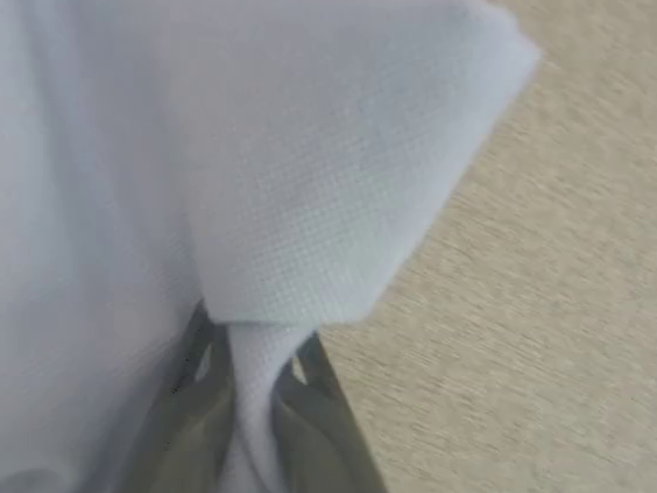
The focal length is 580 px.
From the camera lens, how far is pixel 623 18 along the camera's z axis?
0.618 ft

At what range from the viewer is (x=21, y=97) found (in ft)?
0.39

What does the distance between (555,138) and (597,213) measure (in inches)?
1.09

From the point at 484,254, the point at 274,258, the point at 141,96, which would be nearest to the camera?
the point at 274,258

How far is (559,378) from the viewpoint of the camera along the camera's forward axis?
195 mm

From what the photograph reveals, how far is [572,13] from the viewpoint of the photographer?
0.18 metres

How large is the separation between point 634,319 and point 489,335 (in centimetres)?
5.2

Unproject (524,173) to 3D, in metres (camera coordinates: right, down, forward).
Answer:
(0.056, -0.021, 0.180)

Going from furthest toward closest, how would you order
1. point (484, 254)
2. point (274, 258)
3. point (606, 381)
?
point (606, 381) > point (484, 254) > point (274, 258)

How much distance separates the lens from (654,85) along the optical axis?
0.636 feet

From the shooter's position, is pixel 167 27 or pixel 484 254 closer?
pixel 167 27

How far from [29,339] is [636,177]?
0.18m

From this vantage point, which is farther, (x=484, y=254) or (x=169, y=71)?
(x=484, y=254)

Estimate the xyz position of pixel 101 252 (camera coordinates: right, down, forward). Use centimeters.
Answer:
(-5.0, 0.1, 12.3)

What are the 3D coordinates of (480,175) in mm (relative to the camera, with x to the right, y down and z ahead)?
(43, -20, 174)

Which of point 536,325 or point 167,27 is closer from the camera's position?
point 167,27

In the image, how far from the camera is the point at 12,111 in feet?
0.39

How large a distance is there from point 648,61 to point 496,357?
10.1cm

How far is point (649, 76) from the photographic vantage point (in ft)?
0.63

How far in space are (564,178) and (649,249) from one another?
40mm

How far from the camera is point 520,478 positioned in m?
0.20

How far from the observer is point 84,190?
12.3cm
